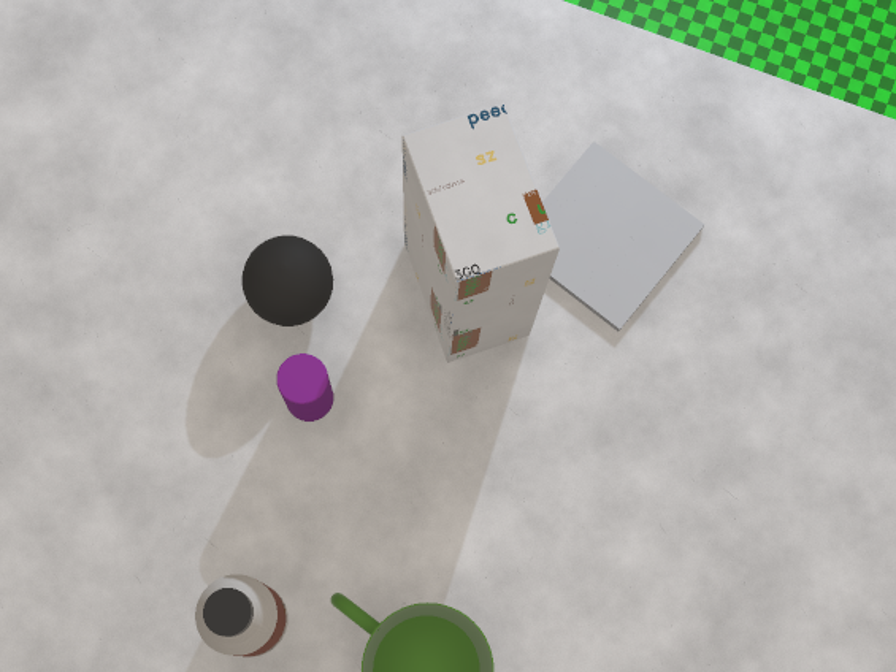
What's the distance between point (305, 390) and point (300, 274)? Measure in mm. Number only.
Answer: 85
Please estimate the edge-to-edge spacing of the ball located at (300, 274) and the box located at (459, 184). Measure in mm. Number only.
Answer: 60
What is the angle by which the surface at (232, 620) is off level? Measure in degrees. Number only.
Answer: 0
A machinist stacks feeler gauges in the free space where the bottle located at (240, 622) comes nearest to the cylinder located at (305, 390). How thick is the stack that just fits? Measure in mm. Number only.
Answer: 123
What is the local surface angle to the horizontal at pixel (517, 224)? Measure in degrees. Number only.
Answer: 0
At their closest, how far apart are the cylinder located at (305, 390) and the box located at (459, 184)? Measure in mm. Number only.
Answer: 88
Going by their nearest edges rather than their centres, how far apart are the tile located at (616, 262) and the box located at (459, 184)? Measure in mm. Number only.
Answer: 9
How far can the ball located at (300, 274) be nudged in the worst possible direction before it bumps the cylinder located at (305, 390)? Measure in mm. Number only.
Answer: 31
